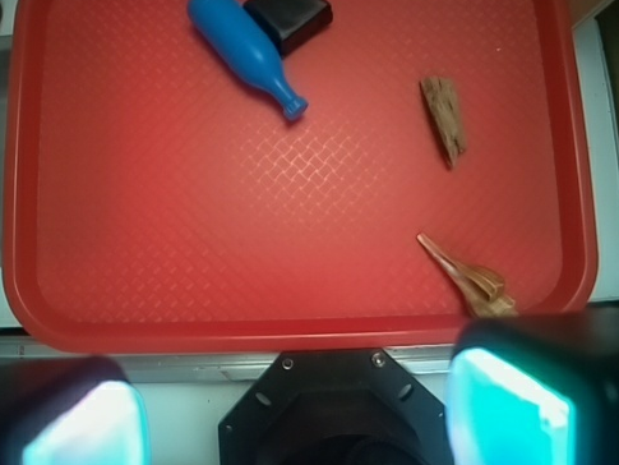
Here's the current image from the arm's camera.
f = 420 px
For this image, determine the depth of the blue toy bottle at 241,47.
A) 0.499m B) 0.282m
B)
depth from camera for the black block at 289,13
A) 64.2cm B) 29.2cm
B)
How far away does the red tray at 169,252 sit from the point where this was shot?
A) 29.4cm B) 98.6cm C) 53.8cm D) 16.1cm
A)
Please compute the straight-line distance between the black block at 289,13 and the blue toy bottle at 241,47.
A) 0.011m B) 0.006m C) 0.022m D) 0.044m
D)
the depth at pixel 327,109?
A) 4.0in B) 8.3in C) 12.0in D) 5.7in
C)
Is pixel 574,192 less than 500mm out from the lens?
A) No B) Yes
B)
